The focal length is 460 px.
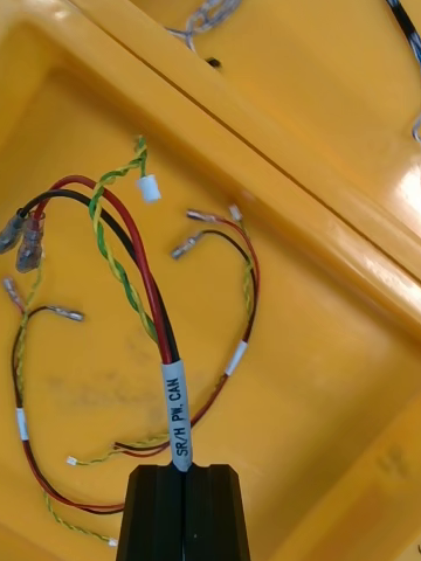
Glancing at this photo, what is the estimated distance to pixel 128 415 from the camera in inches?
11.60

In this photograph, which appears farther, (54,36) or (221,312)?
(221,312)

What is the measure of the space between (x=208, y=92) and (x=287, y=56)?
0.084 m

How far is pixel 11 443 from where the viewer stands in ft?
0.955

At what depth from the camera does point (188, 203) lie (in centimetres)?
26.5

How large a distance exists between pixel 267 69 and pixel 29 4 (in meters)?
0.129

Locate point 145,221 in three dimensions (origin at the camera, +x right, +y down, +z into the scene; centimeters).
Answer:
(-3.8, -3.4, 26.5)

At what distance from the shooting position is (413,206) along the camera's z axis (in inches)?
11.00

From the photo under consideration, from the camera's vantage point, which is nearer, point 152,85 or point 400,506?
point 152,85

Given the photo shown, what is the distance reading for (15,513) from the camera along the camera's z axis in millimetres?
304

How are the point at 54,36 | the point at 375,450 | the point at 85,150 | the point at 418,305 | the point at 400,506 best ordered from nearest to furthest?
the point at 54,36
the point at 418,305
the point at 85,150
the point at 400,506
the point at 375,450

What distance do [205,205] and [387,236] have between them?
0.332 ft

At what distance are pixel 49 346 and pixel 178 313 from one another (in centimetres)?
8.1

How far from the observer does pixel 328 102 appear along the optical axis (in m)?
0.259

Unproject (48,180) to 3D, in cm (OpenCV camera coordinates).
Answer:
(-9.2, -5.7, 25.4)

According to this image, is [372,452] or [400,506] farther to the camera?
[372,452]

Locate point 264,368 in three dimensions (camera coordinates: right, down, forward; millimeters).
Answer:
(34, 55, 297)

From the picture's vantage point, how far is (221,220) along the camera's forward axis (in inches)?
10.50

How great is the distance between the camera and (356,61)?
0.255 m

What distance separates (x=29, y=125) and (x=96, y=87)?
46 mm

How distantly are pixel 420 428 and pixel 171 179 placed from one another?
217mm

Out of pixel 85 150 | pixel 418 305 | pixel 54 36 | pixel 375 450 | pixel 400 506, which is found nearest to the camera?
pixel 54 36

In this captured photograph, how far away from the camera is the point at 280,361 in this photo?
297 millimetres
